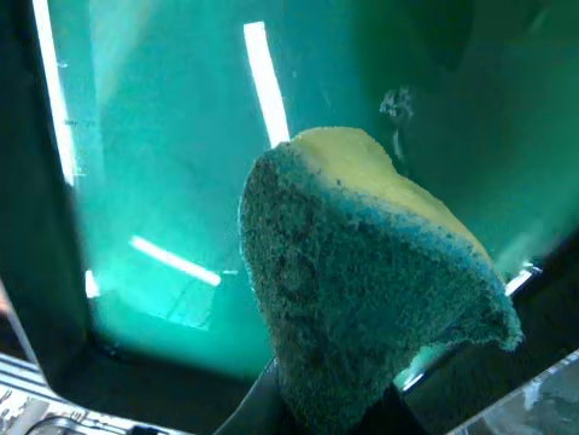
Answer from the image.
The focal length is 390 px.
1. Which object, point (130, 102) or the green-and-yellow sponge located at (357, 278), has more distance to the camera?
point (130, 102)
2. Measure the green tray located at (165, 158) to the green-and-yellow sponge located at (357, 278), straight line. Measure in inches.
3.7
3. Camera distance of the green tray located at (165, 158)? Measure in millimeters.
138
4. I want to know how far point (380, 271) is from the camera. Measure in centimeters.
6.4
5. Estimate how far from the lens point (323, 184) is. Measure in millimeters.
66
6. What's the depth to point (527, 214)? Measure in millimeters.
127
